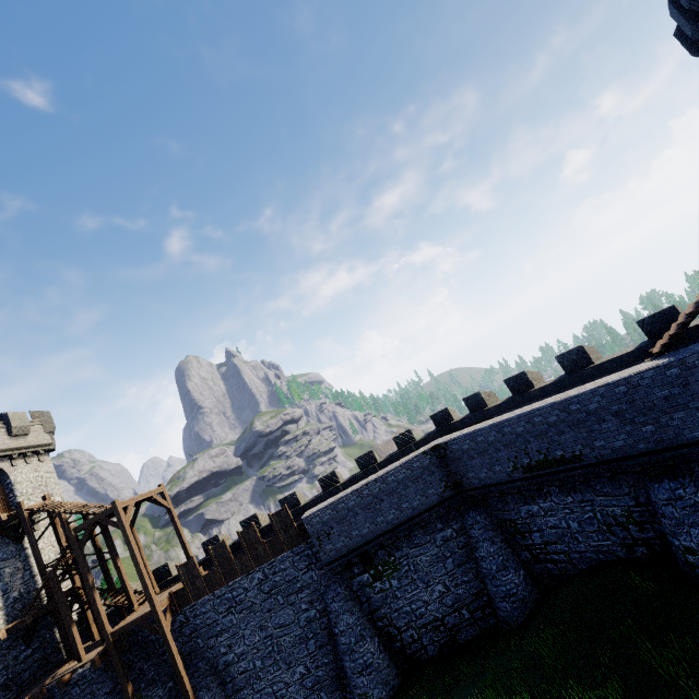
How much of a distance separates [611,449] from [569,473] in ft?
6.61

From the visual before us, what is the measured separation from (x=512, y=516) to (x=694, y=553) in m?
6.62

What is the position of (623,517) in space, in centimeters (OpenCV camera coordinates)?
(1051, 644, 1342)

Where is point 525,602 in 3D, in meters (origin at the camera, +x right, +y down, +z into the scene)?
(7.96, 11.41, 15.77)

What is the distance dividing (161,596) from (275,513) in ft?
29.8

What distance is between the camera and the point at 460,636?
57.4ft

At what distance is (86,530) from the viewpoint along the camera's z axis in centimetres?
1941

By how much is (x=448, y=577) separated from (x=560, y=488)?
7.68 m

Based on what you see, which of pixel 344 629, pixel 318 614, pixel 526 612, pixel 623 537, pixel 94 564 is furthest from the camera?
pixel 94 564

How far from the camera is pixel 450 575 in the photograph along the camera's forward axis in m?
17.9

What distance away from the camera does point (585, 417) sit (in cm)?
1300

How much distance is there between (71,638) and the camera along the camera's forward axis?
19047 millimetres

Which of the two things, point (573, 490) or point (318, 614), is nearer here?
point (573, 490)

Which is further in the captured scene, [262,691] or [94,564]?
[94,564]

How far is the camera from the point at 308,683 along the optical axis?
1805cm

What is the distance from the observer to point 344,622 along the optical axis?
17.4m

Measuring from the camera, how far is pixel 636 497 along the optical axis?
42.5 feet

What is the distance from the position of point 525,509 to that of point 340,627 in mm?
10834

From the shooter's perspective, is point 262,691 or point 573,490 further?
point 262,691

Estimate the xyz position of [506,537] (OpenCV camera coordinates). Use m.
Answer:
(7.76, 9.33, 17.31)

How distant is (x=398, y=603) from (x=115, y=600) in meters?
17.0

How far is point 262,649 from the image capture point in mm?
18531

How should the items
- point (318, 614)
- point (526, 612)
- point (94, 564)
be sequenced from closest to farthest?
point (526, 612)
point (318, 614)
point (94, 564)
